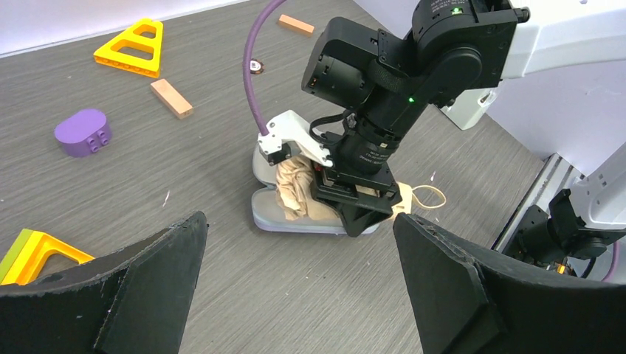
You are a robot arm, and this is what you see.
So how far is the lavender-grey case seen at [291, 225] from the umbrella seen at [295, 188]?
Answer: It's about 2.8 inches.
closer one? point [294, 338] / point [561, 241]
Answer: That's point [294, 338].
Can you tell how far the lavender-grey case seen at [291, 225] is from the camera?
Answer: 15.8 inches from the camera.
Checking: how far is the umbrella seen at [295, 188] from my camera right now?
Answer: I'd estimate 13.8 inches.
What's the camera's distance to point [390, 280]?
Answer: Close to 17.9 inches.
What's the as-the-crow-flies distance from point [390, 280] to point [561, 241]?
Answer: It comes to 10.6 inches.
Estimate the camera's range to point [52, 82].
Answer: It's roughly 18.3 inches from the lens.
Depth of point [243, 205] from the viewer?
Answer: 17.7 inches or so.
